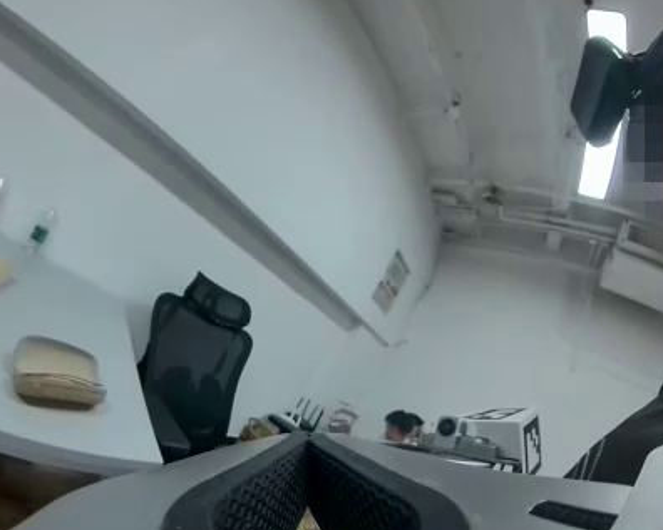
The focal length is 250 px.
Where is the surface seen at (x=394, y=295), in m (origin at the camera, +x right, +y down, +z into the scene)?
(0.630, 0.291, 2.504)

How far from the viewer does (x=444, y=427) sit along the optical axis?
207mm

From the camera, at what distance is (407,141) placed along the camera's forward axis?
2.164 meters

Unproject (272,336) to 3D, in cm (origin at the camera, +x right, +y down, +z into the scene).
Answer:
(-41.0, 49.6, 166.5)

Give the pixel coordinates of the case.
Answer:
(56, 368)

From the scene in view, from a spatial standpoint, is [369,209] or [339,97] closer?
[339,97]

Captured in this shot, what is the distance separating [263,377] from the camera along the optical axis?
1673 mm

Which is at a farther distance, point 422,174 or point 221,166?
point 422,174

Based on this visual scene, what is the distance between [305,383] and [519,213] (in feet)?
8.704

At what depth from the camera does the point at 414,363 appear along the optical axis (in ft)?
8.240

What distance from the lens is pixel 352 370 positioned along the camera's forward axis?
2.362 metres

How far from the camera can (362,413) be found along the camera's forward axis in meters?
2.420

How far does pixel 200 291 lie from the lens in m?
0.966

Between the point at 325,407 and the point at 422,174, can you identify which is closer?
the point at 325,407

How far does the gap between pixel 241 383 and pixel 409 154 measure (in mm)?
2336

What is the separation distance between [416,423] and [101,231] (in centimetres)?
222.5

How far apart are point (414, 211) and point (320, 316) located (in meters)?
1.374

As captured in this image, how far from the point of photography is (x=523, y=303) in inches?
91.68
